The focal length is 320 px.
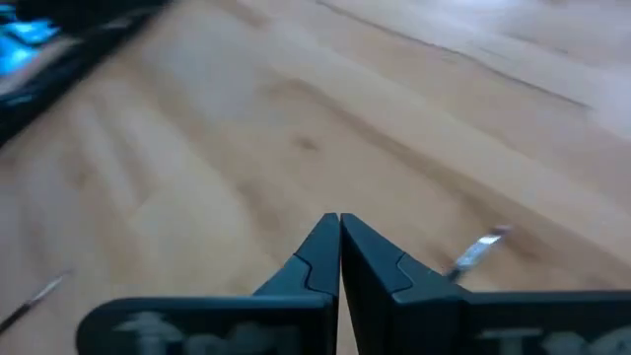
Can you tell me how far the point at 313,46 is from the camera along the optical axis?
34.1 centimetres

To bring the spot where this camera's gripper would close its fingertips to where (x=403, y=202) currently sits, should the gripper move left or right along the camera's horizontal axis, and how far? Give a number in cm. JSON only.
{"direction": "right", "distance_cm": 5.6}

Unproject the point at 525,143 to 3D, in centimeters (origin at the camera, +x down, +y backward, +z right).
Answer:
(-2.3, -22.8, 15.1)

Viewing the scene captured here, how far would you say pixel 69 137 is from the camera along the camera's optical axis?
0.409 meters

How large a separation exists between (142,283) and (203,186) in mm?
97

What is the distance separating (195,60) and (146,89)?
7.3cm

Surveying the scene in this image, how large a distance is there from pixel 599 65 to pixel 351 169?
19.7 centimetres

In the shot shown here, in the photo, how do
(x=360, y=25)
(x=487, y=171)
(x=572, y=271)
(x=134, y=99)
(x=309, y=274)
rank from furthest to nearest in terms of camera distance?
1. (x=134, y=99)
2. (x=360, y=25)
3. (x=487, y=171)
4. (x=572, y=271)
5. (x=309, y=274)

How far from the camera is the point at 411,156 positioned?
0.251m

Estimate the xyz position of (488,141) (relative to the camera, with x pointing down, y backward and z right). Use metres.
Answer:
(-0.025, -0.237, 0.129)

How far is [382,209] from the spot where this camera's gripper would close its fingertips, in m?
0.137

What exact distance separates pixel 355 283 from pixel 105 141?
400 millimetres

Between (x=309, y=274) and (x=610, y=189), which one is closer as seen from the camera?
(x=309, y=274)

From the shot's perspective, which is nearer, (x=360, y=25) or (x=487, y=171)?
(x=487, y=171)

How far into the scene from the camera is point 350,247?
3.37 inches

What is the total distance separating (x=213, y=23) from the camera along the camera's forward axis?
42.1cm

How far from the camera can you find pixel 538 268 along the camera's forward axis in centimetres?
19.2

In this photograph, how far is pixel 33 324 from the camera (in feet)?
0.961

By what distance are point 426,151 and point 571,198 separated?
9.6cm

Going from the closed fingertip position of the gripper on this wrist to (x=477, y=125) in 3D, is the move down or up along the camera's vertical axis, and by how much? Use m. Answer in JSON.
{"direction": "up", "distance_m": 0.056}

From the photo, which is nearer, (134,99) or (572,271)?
(572,271)

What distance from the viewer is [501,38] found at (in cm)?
27.2

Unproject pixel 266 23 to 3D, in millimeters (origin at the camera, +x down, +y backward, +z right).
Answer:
(-183, -385, -56)

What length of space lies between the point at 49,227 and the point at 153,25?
30.8 centimetres

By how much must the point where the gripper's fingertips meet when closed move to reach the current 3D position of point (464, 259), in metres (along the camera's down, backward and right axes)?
(0.036, -0.098, 0.087)

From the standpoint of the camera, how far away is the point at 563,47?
250 millimetres

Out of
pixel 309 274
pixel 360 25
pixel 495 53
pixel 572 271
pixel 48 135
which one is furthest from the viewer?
pixel 48 135
